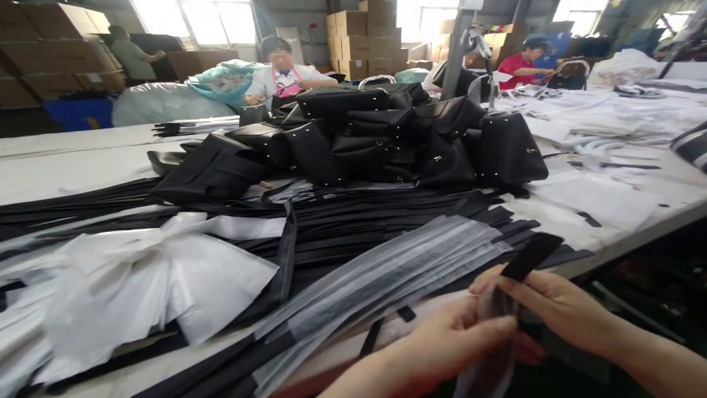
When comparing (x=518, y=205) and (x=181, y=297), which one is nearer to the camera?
(x=181, y=297)

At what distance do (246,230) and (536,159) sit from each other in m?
0.801

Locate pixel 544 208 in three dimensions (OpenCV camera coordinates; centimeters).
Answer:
(51.9, 3.3, 67.8)

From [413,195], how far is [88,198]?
103.5cm

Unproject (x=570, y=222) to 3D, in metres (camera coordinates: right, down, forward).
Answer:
(0.554, 0.076, 0.641)

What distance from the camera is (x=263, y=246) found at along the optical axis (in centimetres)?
55.3

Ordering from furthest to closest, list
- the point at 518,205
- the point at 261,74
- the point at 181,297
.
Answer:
the point at 261,74, the point at 518,205, the point at 181,297

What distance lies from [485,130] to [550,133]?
50.4 cm

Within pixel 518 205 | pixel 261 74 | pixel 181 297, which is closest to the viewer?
pixel 181 297

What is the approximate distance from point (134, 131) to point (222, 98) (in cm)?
132.1

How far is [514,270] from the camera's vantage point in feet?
0.896

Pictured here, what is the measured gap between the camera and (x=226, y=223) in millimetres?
571

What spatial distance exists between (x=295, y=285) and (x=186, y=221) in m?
0.284

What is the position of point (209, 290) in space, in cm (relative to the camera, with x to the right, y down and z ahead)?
(-24.2, 19.8, 48.3)

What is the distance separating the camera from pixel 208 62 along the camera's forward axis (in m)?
3.624

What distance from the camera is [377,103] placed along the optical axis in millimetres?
705

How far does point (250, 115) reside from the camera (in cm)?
95.9

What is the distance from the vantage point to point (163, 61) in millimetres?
3119

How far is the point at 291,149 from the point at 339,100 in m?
0.247

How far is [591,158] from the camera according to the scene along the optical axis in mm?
876

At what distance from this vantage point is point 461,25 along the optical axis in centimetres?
78.7
